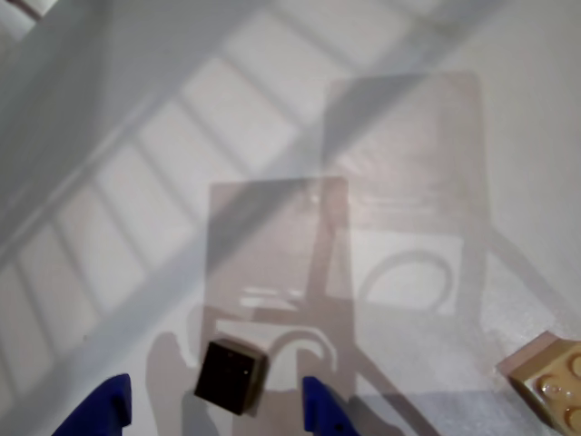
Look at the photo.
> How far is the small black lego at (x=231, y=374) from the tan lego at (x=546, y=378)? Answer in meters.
Approximately 0.079 m.
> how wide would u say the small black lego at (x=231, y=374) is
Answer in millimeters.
Approximately 20 mm.
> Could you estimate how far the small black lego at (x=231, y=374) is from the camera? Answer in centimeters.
Approximately 9.1 cm.
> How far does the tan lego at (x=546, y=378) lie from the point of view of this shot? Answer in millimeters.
Approximately 70 mm.
